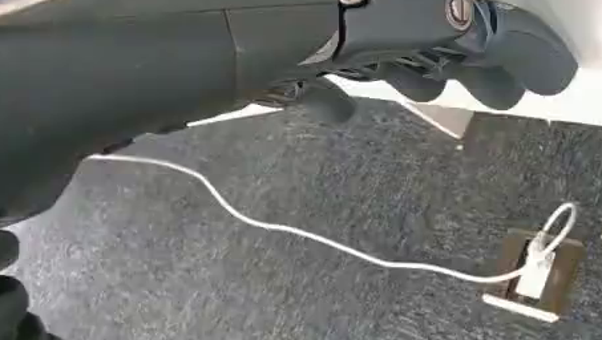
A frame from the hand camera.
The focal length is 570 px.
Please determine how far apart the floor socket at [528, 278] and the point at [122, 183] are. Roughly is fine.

I'd say 107 centimeters.

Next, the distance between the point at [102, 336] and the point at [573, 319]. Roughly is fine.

The distance is about 93 centimeters.

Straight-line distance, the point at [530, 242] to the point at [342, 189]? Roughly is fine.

Estimated: 38 centimeters.

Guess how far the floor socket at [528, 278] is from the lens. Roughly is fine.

I'd say 71 centimeters.

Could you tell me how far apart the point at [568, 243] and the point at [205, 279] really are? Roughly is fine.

68 centimeters

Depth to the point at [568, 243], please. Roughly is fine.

It's about 70 centimeters away.

